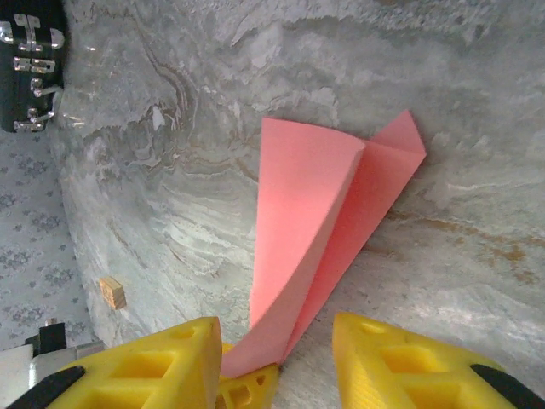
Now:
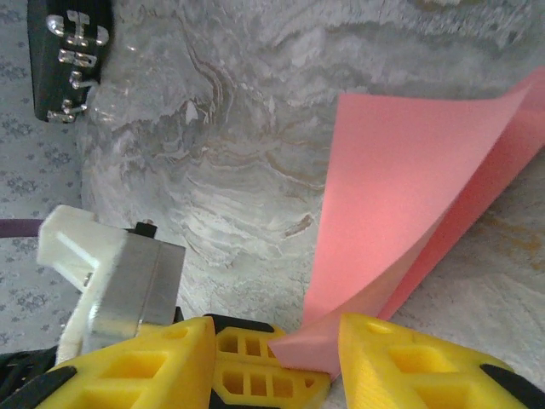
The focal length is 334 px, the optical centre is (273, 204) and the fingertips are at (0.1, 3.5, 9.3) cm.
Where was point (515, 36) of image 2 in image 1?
[483, 30]
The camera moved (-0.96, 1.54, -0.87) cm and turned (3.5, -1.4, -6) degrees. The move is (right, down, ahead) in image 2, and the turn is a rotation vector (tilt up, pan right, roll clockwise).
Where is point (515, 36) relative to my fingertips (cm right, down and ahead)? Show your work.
Same point in image 1: (483, 30)
Lens distortion: small
Without the rotation = (483, 30) rotated by (-3.5, 1.4, 6) degrees = (504, 75)
Parallax in y = 75 − 36 = 39 px
Pixels from centre = 75 − 204 = -129 px
Depth = (focal length × move down − pixels from centre × move ahead) / parallax = (334 × 1.54 − (-129) × (-0.87)) / 39 = (514.36 − 112.23) / 39 = 402.13 / 39 = 10.3 cm
Right of the camera ≈ 7.6 cm
Down from the camera ≈ -5.3 cm
From the fingertips = (right, down, depth) − fingertips = (7.6, -5.3, 10.3) − (0.1, 3.5, 9.3) = (7.5, -8.8, 1.0) cm
Between the fingers? no
